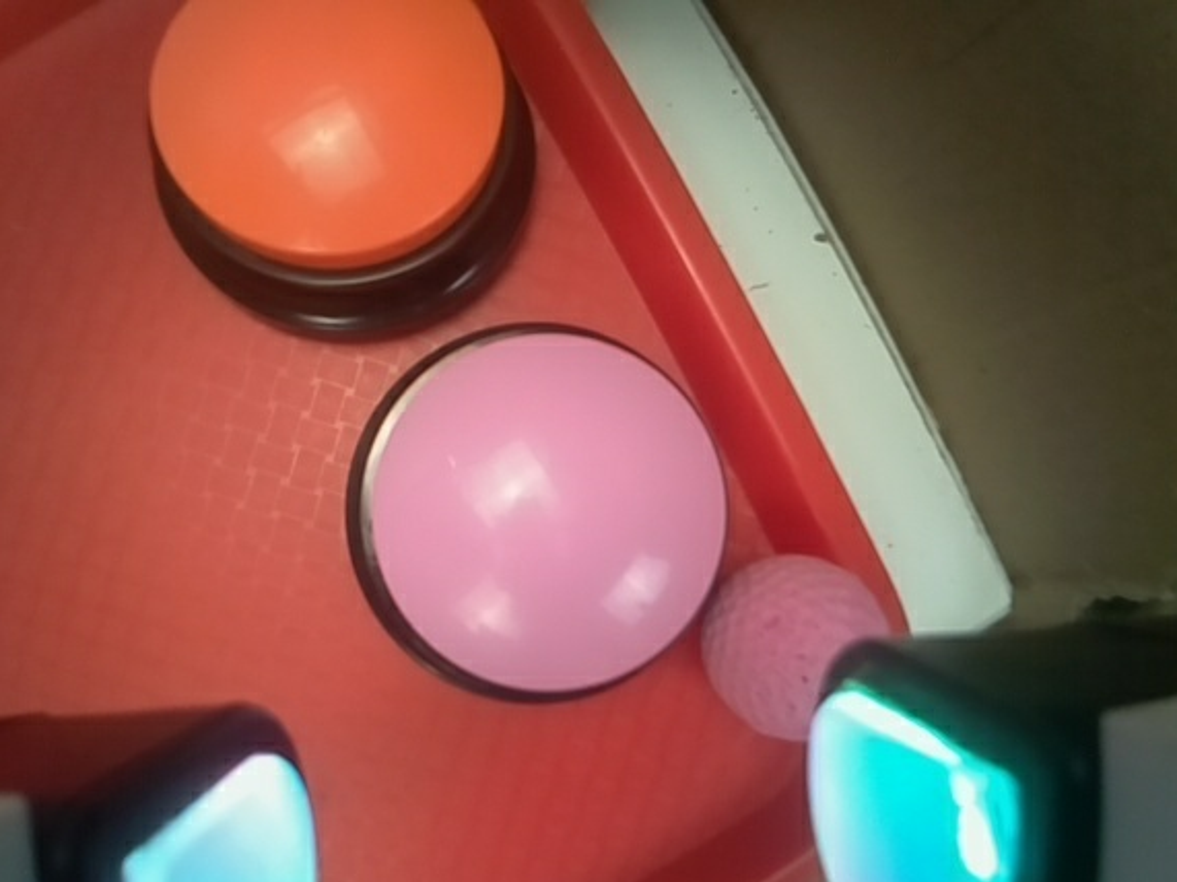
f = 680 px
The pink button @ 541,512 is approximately 0.073 metres in width.
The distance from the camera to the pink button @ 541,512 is 0.130 metres.
